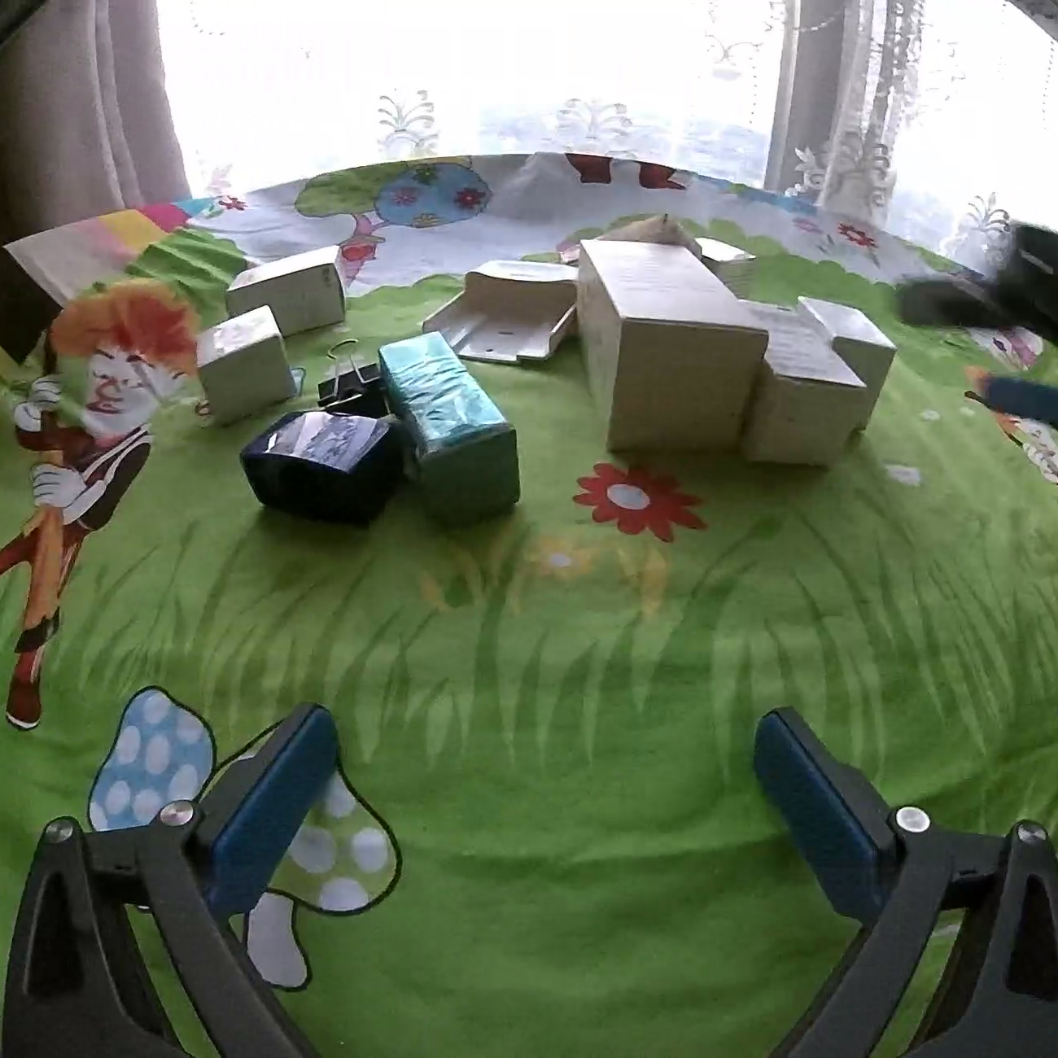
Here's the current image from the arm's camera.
Q: If each half of the frame held a separate inventory, which half's inventory, left or right, would be missing the black binder clip? Answer in JSON.
A: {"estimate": "right"}
Q: For someone standing behind the camera and looking the same way, is the dark blue glossy pouch to their right or left? Answer in JSON.
A: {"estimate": "left"}
